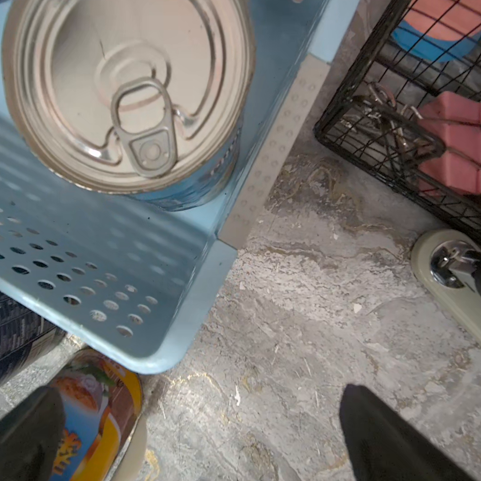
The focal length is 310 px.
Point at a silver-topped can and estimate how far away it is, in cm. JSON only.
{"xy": [128, 43], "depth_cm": 10.6}
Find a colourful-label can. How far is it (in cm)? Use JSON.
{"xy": [101, 391], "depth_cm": 18.3}
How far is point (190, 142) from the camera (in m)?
0.104
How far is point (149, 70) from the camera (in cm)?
10.5
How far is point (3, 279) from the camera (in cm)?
14.0
